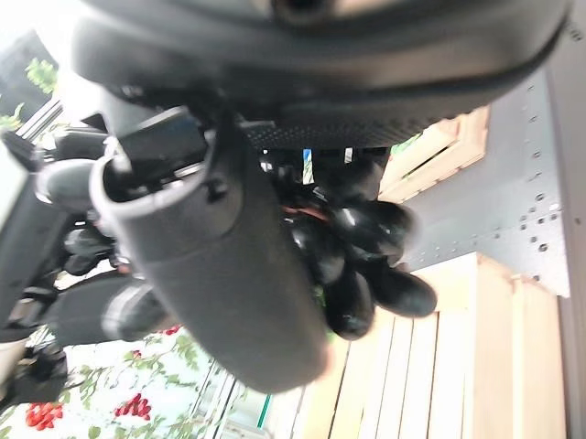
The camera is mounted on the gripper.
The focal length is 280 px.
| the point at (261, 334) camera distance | 72 mm |
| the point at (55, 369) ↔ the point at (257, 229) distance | 224 mm |
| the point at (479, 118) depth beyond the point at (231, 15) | 540 mm |
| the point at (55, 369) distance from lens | 190 mm |
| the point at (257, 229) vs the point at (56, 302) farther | the point at (56, 302) |
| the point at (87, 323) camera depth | 159 mm |
